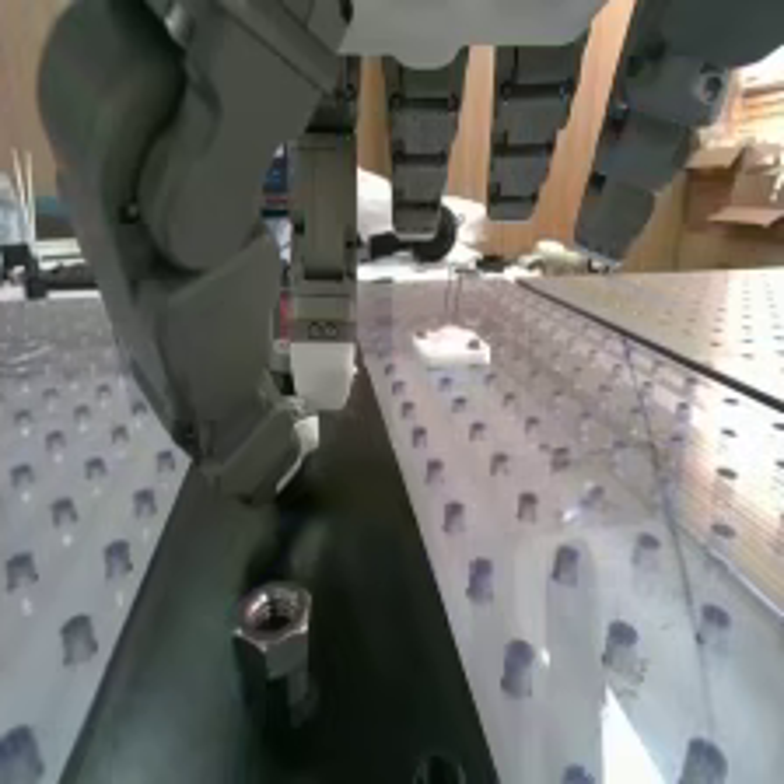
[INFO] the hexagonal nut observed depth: 3in
